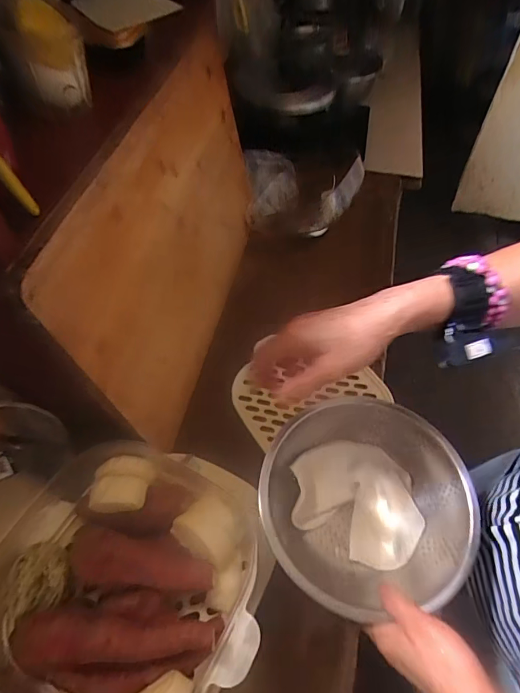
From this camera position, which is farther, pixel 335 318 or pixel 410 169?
pixel 410 169

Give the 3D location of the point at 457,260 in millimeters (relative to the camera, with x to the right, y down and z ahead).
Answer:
(188, -82, 411)

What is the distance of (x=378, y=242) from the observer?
1038mm

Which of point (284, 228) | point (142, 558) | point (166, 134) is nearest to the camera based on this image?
point (142, 558)

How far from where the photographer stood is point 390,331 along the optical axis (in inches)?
15.01

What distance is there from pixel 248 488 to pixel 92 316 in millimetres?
301

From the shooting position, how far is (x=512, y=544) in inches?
17.07

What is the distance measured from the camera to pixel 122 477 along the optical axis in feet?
1.555

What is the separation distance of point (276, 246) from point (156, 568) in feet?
2.251

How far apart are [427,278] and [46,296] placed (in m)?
0.352

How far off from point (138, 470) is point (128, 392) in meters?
0.106

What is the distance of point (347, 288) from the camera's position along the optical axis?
3.730 feet

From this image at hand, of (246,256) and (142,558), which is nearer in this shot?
(142,558)

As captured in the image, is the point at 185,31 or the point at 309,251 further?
the point at 309,251

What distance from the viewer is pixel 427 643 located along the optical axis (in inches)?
14.49

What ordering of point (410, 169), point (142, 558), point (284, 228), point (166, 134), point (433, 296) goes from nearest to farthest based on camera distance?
point (433, 296)
point (142, 558)
point (166, 134)
point (284, 228)
point (410, 169)

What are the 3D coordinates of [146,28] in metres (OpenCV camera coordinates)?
(-0.145, -0.406, 0.554)

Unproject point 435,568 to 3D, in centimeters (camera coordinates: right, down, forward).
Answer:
(18.5, 23.3, 46.1)

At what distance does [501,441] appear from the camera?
57.34 inches

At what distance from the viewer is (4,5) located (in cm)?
43.8

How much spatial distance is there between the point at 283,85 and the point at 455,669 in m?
1.063

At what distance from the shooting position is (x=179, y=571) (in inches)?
17.13

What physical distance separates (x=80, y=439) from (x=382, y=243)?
2.596 feet
